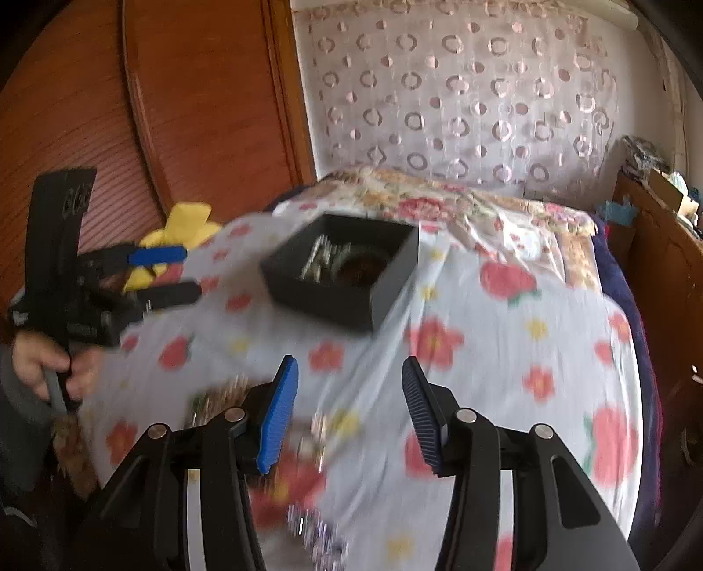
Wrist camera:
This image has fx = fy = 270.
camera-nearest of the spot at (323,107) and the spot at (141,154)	spot at (141,154)
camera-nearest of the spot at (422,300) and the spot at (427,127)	spot at (422,300)
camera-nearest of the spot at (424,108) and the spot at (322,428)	spot at (322,428)
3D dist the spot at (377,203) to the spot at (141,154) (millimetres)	932
